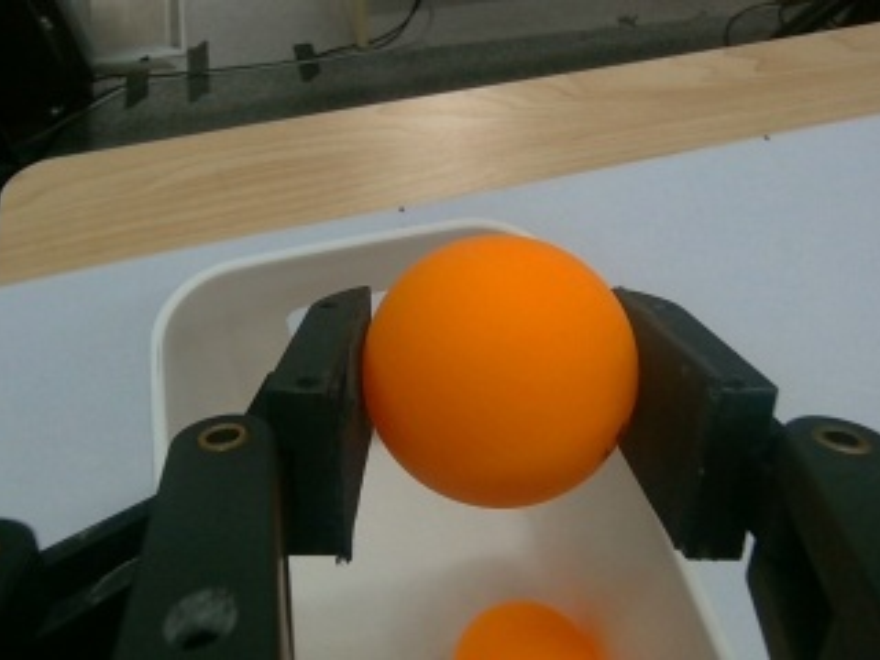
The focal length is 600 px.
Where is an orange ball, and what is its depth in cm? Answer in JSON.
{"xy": [501, 369], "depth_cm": 8.3}
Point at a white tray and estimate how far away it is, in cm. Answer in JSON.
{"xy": [207, 295], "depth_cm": 14.8}
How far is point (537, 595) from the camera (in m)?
0.196
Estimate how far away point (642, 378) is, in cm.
9.3
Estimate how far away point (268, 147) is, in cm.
34.2
